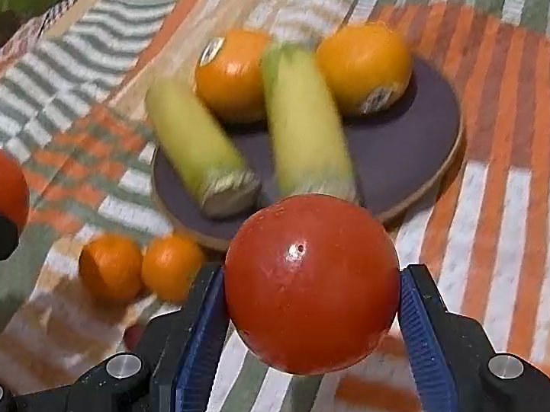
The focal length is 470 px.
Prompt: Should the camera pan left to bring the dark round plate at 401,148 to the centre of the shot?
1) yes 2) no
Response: 2)

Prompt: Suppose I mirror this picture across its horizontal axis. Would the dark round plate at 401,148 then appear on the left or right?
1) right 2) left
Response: 1)

